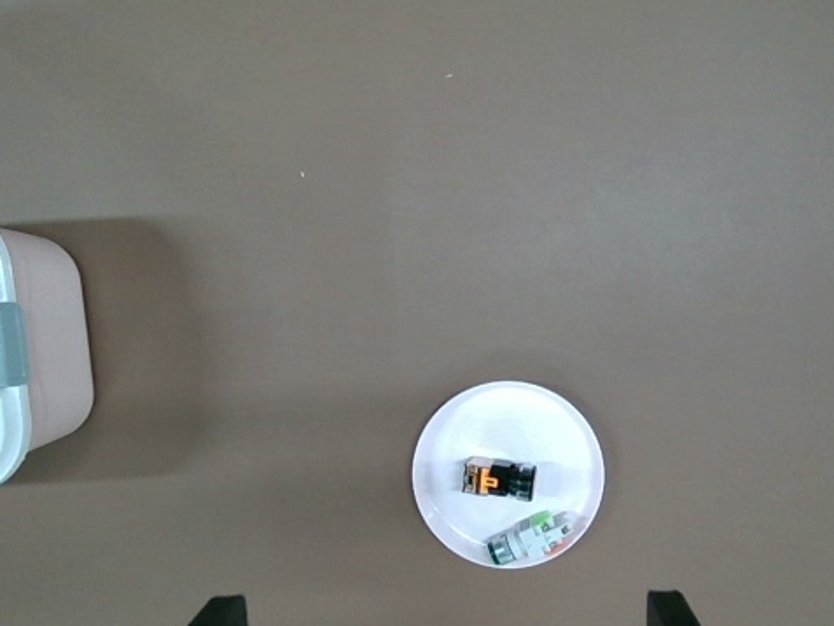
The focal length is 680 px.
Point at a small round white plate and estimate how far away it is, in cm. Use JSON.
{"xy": [520, 422], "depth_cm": 66.0}
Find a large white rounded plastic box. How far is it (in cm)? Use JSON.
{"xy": [11, 392], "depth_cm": 51.8}
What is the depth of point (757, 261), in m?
0.64
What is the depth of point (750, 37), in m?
0.62
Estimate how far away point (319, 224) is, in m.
0.65
